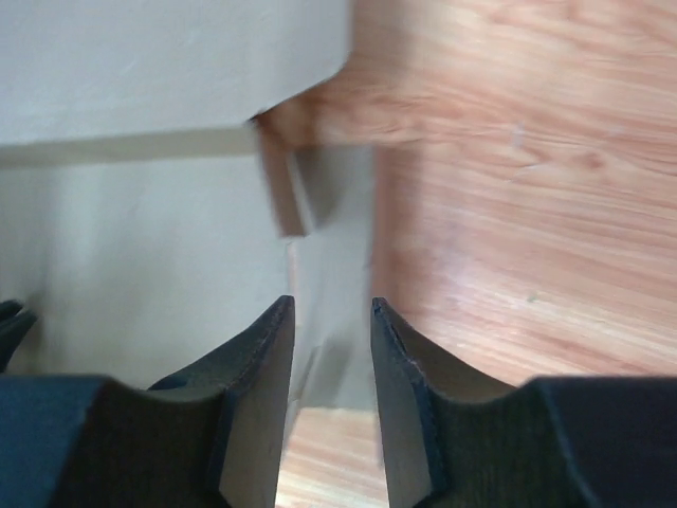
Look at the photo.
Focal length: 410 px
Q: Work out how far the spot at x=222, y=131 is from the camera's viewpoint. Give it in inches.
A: 10.6 inches
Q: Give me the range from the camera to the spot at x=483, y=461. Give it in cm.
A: 4.4 centimetres
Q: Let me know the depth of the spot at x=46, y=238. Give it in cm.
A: 30.6 centimetres
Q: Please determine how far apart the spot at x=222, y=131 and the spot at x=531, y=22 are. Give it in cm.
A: 19.5 centimetres
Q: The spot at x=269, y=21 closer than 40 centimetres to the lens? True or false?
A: true
